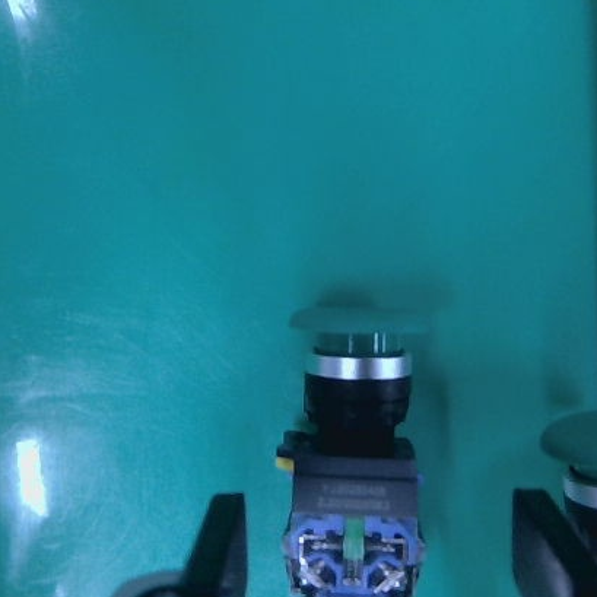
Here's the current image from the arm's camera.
[request] From the wrist camera, does the green tray at (149, 221) show up left or right of the gripper?
[reply] Left
[request] If the gripper moves 2 centimetres in the direction it points, is it still short of the green tray at (149, 221), or not? (Y/N)
[reply] Y
[request] you need to point at the green tray at (149, 221) - up or down in your camera picture?
[reply] Up
[request] Alignment to the green-capped button at (352, 491), two components please: lateral and vertical. [cm]
[reply] Left by 0.6 centimetres and up by 0.3 centimetres
